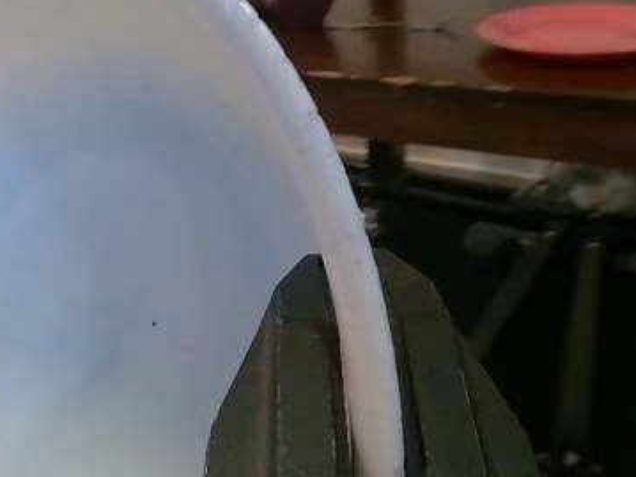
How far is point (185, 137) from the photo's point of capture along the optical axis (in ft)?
0.381

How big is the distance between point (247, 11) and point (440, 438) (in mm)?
47

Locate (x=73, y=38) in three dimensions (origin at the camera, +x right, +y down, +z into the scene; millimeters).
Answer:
(-41, -33, 114)

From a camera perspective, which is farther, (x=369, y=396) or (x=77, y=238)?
(x=77, y=238)

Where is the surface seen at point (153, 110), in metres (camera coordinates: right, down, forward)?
(-0.028, -0.021, 0.117)

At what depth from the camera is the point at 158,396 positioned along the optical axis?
5.01 inches

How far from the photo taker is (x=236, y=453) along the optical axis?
0.226 feet

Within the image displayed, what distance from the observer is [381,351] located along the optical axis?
73mm

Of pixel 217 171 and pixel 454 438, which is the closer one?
pixel 454 438

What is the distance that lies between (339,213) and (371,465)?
0.025m

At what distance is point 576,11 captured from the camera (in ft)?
2.538

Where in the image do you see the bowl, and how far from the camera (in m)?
[0,265], 0.139 m

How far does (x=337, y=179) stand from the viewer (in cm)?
7.2

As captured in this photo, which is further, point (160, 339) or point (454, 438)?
point (160, 339)

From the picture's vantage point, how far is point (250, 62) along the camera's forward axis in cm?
7.2

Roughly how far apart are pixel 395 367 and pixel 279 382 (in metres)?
0.012

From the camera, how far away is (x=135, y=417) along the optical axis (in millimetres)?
129
